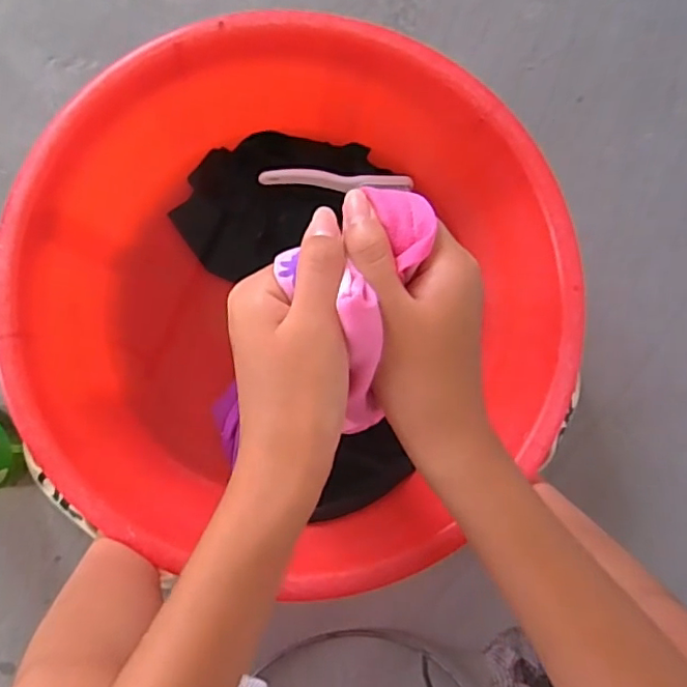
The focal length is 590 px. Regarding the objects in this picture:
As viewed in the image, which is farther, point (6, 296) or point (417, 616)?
point (417, 616)

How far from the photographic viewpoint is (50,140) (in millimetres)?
563

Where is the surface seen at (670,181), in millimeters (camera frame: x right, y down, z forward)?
(454, -226, 841)

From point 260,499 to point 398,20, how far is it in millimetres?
786

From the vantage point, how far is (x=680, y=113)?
862 mm

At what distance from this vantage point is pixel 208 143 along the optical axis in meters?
0.707

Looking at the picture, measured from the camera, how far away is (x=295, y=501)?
23.0cm

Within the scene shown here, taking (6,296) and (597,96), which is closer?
(6,296)

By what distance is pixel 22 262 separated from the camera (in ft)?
1.824

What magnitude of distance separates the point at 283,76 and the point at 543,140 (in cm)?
39.0

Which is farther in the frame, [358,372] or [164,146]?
[164,146]

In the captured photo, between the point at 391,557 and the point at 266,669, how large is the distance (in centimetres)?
27.8

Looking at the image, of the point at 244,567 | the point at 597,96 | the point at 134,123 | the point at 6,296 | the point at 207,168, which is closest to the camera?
the point at 244,567

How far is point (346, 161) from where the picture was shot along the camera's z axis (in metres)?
0.757

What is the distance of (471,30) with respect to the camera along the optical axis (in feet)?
2.718

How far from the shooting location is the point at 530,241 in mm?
646

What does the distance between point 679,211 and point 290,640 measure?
30.19 inches

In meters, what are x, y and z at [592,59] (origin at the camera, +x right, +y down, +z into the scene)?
(0.354, -0.408, 0.851)

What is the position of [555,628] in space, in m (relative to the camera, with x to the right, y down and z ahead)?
(0.087, 0.118, 0.255)

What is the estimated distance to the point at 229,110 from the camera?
2.225 ft

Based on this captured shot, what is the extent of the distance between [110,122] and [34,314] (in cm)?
21.0

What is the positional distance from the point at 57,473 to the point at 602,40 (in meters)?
0.904

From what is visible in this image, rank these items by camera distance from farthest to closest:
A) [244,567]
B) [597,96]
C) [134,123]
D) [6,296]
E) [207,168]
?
1. [597,96]
2. [207,168]
3. [134,123]
4. [6,296]
5. [244,567]
